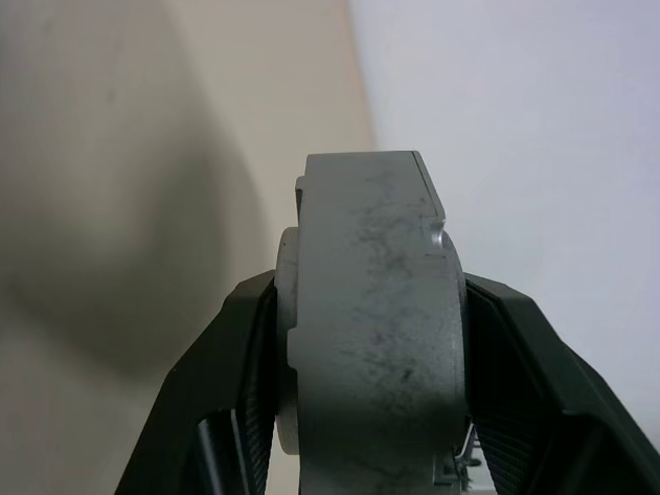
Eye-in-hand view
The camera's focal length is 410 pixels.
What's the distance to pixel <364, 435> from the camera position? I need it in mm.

68 millimetres

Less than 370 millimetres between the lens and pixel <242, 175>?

Yes

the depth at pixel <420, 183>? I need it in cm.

9 centimetres

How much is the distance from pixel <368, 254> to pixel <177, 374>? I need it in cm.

4 centimetres

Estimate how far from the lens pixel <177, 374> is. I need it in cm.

6 centimetres

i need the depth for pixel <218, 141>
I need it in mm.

165 millimetres

